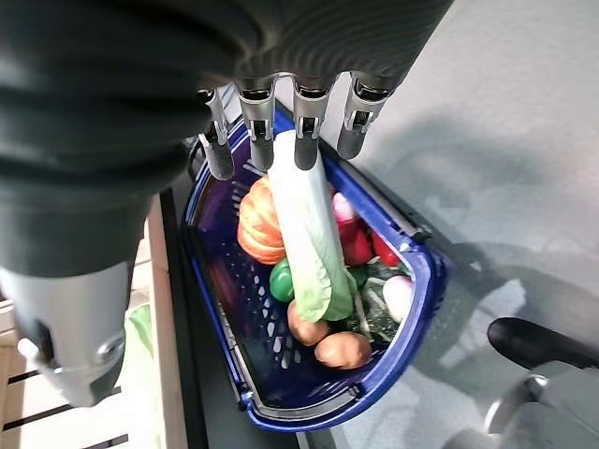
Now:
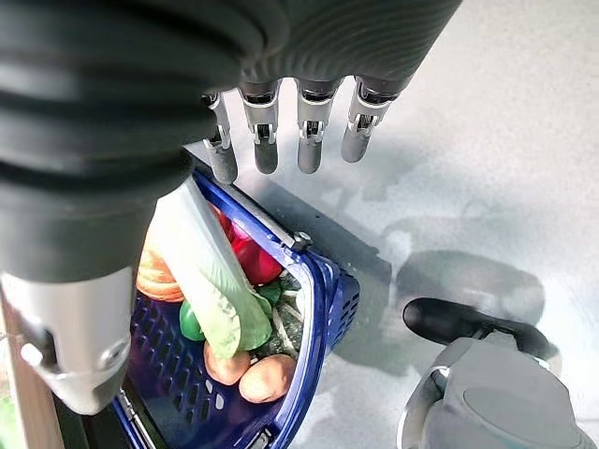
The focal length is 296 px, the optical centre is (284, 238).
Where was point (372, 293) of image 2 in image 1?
[455, 300]
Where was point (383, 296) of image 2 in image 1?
[467, 307]
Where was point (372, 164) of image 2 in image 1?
[488, 169]
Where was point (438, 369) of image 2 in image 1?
[535, 377]
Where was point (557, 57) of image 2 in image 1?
out of view
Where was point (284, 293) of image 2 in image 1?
[370, 279]
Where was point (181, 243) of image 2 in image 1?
[299, 213]
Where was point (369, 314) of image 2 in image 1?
[448, 321]
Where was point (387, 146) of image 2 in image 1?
[508, 153]
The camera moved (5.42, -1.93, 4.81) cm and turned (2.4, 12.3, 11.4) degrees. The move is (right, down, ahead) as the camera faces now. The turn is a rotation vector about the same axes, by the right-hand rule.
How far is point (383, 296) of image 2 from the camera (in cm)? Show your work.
Same point in image 1: (467, 307)
Lens distortion: small
Without the rotation = (467, 307) rotated by (-2.4, -12.3, -11.4) degrees = (400, 284)
Shift in x = 400 - 383 = 17 px
Pixels from centre = 400 - 284 = 116 px
Depth = (focal length * move right - pixels from centre * move ahead) / shift = (296 * 5.42 - 116 * 4.81) / 17 = (1604.32 - 557.96) / 17 = 1046.36 / 17 = 61.6 cm
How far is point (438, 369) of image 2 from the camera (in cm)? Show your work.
Same point in image 1: (535, 377)
Lens distortion: small
Without the rotation = (535, 377) rotated by (-2.4, -12.3, -11.4) degrees = (464, 331)
Shift in y = 331 - 369 = -38 px
Pixels from centre = 331 - 238 = 93 px
Depth = (focal length * move down - pixels from centre * move ahead) / shift = (296 * (-1.93) - 93 * 4.81) / (-38) = (-571.28 - 447.33) / (-38) = -1018.61 / (-38) = 26.8 cm
